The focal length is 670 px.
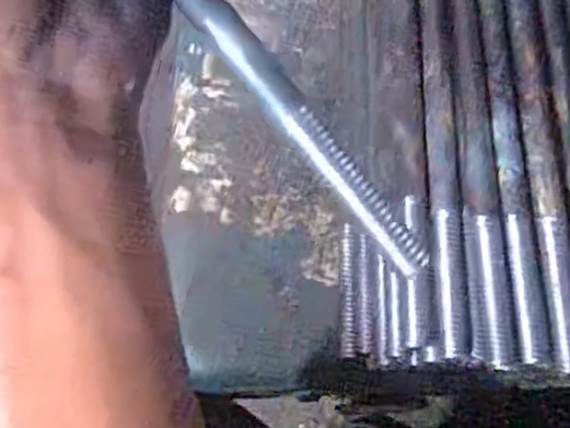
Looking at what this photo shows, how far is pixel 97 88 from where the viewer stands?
0.569ft

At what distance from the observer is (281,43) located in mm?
351

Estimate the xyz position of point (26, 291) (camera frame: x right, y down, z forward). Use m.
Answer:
(-0.058, 0.017, 0.175)

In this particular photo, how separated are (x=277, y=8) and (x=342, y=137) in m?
0.091

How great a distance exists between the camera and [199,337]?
31.1cm

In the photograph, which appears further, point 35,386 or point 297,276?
point 297,276

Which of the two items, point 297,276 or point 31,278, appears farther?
point 297,276

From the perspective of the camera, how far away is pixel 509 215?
25.9 centimetres

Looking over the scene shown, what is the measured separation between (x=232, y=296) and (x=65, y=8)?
6.90 inches

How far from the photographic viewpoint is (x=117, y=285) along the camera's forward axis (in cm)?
18.6

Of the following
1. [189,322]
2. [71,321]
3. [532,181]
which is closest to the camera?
[71,321]

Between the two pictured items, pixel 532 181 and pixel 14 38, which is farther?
pixel 532 181

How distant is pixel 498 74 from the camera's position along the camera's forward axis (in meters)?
0.274

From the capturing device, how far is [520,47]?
0.904ft

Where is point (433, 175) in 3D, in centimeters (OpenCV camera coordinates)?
(6.1, -1.6, 26.8)

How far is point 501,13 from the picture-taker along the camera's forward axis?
281 millimetres

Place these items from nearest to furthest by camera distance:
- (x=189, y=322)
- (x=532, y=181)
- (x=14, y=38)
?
(x=14, y=38) < (x=532, y=181) < (x=189, y=322)

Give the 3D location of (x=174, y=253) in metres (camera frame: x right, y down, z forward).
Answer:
(-0.047, 0.016, 0.324)

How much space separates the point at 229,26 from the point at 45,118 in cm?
5.1

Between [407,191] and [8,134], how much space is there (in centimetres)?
15.2

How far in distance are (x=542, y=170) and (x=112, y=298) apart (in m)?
0.169

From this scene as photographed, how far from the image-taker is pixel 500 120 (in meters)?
0.269
